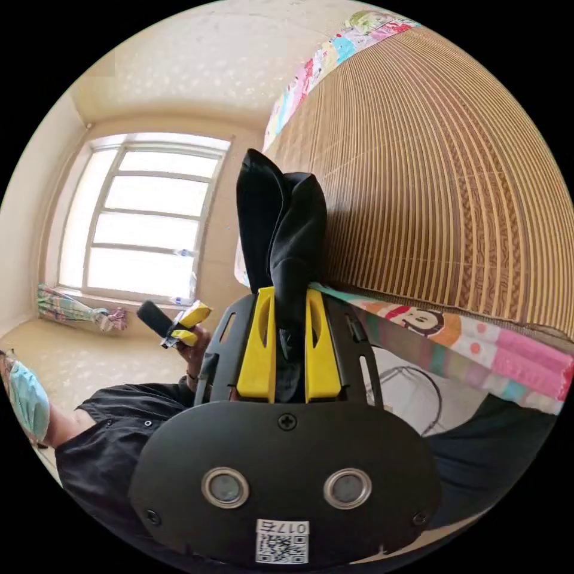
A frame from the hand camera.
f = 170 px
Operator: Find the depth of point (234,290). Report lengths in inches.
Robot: 65.7 in
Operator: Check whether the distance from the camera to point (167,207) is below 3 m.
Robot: yes
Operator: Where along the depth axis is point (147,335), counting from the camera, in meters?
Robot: 1.394 m
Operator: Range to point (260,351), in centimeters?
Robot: 7.4 cm
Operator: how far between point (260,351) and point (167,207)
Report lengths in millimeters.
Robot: 2112 mm
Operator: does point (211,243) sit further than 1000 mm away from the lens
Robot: yes
